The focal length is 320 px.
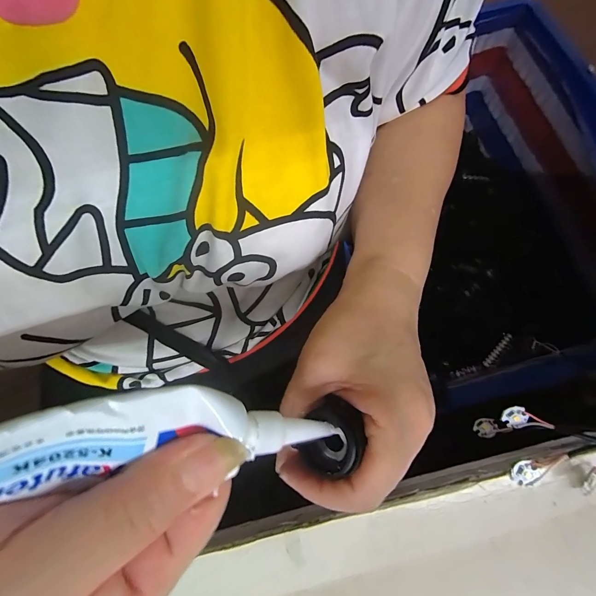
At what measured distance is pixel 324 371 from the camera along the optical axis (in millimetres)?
146

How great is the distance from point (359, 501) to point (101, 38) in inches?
7.98

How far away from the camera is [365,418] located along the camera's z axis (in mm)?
135

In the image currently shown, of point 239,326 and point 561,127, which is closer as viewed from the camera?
point 239,326

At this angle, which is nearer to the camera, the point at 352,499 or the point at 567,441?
the point at 352,499

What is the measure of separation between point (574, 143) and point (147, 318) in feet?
3.144

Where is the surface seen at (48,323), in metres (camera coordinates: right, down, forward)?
(-0.130, 0.013, 0.165)

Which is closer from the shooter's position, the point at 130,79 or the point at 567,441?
the point at 130,79

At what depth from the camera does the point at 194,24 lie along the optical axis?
0.118 m

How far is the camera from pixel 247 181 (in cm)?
15.6

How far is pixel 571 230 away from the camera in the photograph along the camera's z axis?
2.508 ft

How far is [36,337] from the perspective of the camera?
6.56 inches

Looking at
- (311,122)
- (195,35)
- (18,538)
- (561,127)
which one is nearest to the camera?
(18,538)

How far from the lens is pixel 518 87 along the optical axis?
0.845 m

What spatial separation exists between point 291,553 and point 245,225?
0.586 feet

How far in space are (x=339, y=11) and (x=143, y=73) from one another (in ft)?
0.282

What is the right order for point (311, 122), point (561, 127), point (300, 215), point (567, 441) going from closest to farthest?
point (311, 122)
point (300, 215)
point (567, 441)
point (561, 127)

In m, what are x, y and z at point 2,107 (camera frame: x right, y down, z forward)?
(-0.115, -0.074, 0.123)

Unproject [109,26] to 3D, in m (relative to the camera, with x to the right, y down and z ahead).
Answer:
(-0.069, -0.099, 0.116)

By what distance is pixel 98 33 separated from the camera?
0.116m

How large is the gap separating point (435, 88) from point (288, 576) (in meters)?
0.314

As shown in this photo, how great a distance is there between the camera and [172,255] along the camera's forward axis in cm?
16.9

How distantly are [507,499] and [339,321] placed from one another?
0.143 metres
